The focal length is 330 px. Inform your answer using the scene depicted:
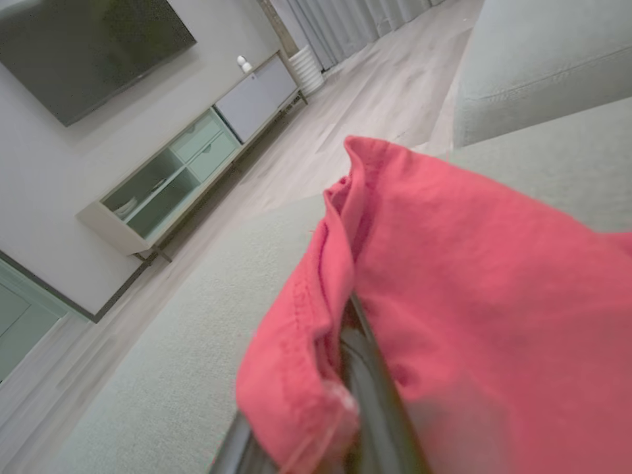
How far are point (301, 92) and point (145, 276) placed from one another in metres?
2.073

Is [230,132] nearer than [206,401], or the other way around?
[206,401]

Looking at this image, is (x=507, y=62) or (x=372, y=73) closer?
(x=507, y=62)

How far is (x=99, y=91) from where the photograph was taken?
199.7 centimetres

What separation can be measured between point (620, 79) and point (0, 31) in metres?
2.542

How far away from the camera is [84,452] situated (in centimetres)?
30.2

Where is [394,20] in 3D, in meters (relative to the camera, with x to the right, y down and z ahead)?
(0.766, -2.100, 3.276)

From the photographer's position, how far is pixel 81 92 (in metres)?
1.926

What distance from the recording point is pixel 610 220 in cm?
15.2

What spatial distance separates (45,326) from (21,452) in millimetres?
1233

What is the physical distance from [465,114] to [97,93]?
2.251 metres

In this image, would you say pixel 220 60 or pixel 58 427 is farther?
pixel 220 60

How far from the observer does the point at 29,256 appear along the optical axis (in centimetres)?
173.5

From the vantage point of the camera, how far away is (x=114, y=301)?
6.502 feet

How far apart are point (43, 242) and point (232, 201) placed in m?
1.060

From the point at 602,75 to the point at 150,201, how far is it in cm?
209.8

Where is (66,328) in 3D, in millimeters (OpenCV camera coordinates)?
(-1746, 635, 2207)

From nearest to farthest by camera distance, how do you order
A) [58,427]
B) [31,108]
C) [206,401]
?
[206,401], [58,427], [31,108]

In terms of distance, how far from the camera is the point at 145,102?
2.283m

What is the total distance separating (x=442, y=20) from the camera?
243.7 centimetres

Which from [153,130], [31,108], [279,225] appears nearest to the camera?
[279,225]

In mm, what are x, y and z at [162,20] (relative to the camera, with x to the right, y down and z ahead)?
(-1074, -1511, 2358)

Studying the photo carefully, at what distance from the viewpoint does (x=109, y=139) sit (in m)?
2.083
